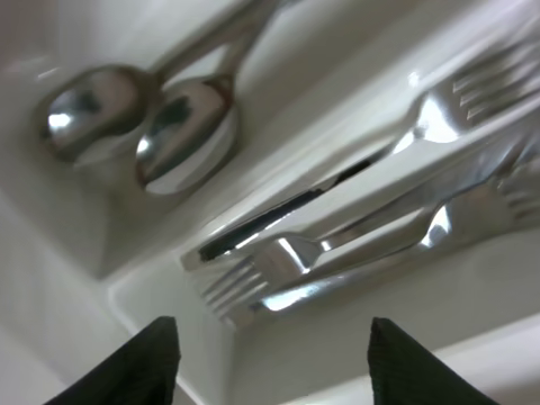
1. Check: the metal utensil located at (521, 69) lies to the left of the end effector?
No.
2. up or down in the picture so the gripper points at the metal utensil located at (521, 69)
Up.
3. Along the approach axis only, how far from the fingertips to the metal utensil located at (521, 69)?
79 mm.
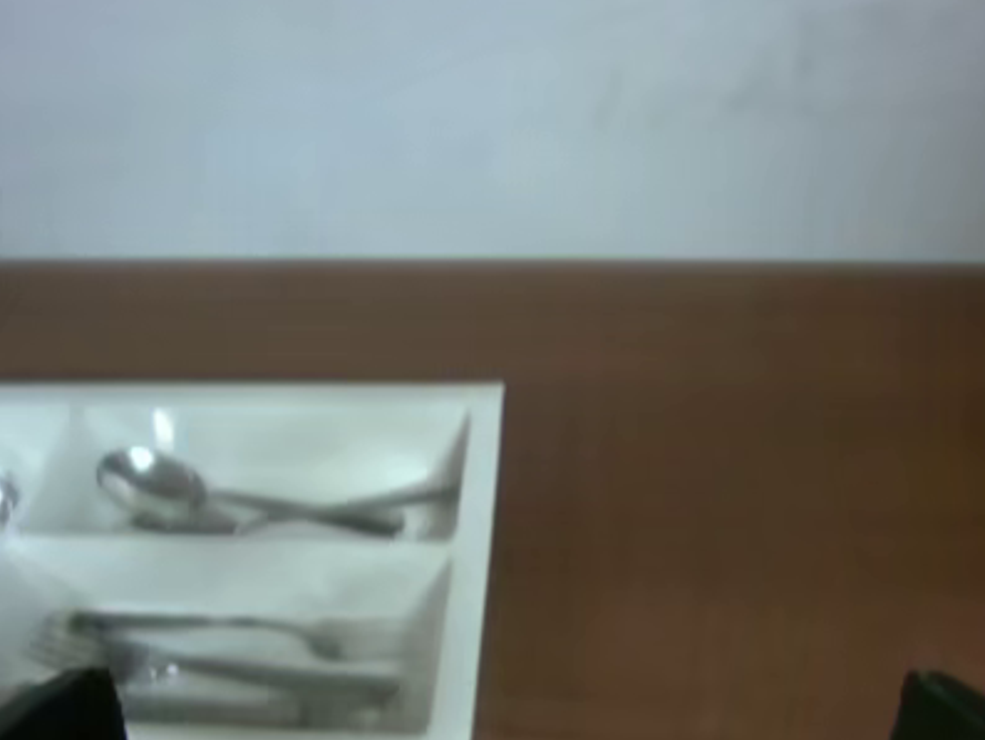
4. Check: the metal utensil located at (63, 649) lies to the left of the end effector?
Yes.
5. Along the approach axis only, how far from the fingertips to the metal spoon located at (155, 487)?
346 mm.
